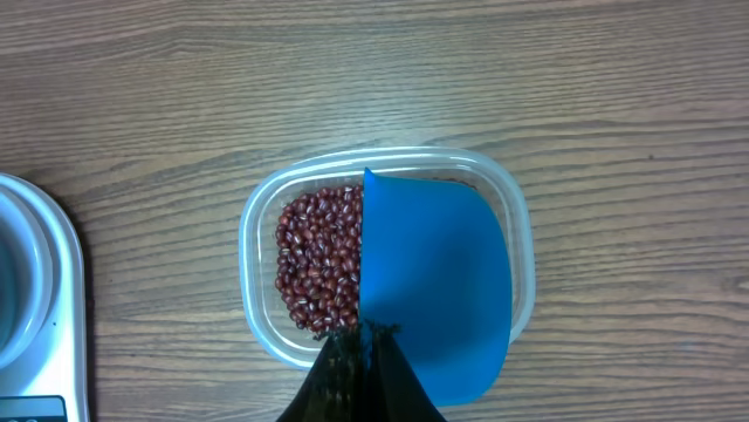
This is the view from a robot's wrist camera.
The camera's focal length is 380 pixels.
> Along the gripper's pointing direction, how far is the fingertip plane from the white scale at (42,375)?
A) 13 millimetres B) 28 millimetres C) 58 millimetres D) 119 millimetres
D
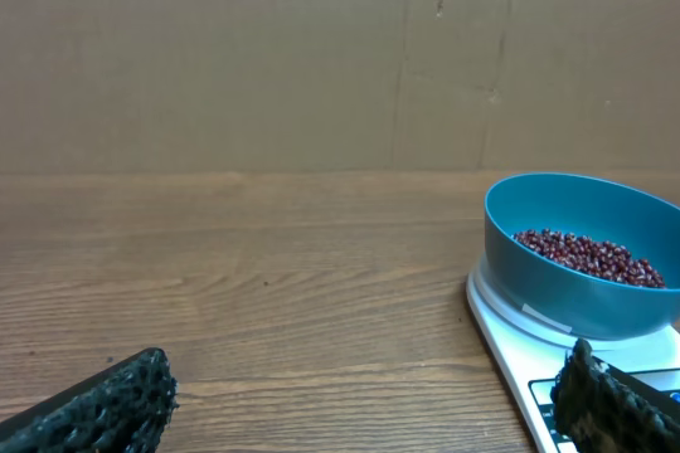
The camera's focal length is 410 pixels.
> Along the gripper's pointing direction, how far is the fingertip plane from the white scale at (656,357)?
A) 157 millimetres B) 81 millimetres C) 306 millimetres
A
